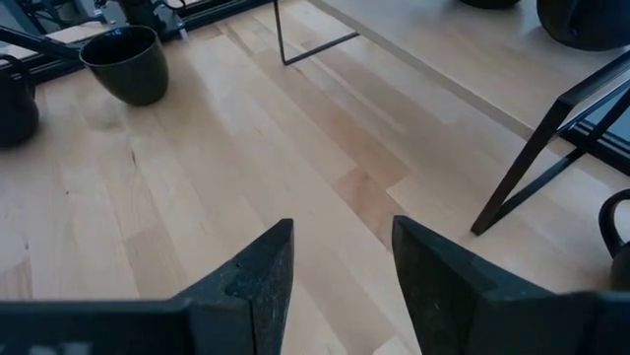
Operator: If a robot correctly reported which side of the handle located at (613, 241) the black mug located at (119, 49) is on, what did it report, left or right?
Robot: Left
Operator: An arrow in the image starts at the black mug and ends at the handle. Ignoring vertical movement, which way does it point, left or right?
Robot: Right
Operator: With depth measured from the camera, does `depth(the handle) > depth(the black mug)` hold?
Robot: No
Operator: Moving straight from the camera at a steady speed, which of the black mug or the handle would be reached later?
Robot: The black mug
